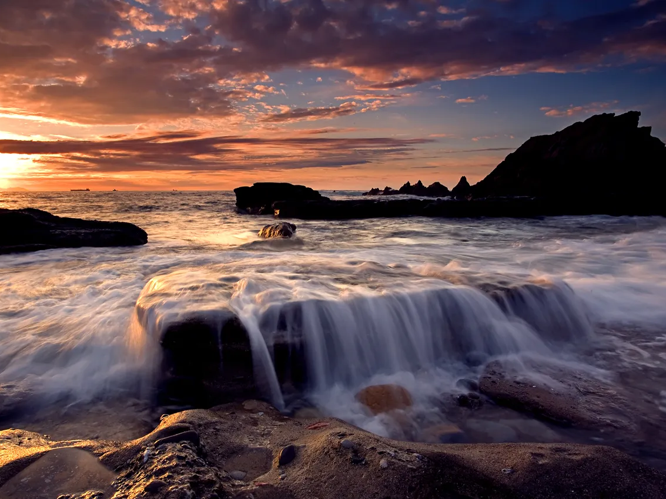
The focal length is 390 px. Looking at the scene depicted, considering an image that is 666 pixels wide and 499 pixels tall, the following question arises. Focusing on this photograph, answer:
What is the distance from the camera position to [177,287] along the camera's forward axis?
4958 mm

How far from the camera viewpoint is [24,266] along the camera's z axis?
8426 millimetres

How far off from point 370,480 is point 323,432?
2.17 ft

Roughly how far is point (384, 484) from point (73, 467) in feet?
5.68

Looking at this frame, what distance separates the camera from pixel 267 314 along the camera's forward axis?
14.2 ft

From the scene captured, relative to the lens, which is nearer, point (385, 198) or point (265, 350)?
point (265, 350)

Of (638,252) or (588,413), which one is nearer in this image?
(588,413)

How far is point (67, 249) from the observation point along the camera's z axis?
1056cm

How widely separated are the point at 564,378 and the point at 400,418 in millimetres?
1936

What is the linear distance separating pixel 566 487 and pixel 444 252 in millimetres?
8990

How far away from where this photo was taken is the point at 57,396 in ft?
11.6

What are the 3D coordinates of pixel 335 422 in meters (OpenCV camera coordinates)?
(0.01, 1.35, 3.04)

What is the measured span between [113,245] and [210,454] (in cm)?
1073

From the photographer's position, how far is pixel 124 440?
9.27 ft

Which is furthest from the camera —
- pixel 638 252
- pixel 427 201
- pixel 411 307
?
pixel 427 201

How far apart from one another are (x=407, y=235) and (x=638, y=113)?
31474mm

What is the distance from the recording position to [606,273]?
8703mm

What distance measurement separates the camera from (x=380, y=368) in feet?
14.3

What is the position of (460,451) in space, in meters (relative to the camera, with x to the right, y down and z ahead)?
(0.83, 1.33, 2.59)

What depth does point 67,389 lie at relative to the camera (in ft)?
12.0

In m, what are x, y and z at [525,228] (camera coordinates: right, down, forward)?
(8.57, -0.95, 17.69)

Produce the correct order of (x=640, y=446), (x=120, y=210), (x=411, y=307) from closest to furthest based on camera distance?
(x=640, y=446) < (x=411, y=307) < (x=120, y=210)

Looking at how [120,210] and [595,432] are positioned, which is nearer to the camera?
[595,432]
